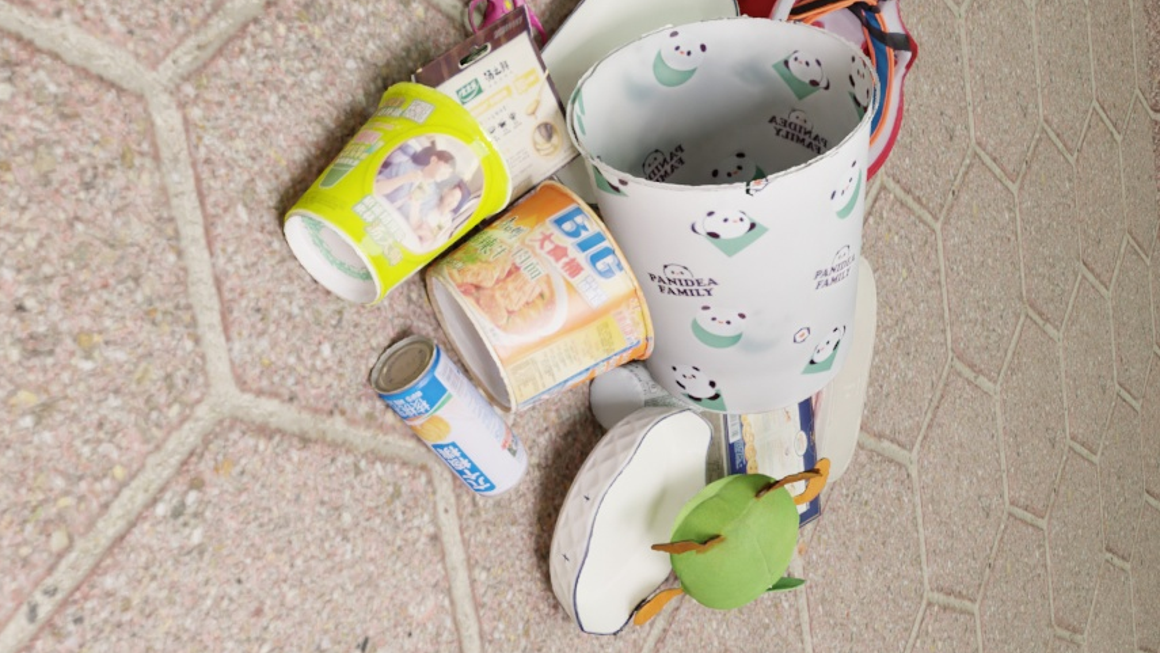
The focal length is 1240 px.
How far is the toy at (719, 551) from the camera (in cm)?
108.8
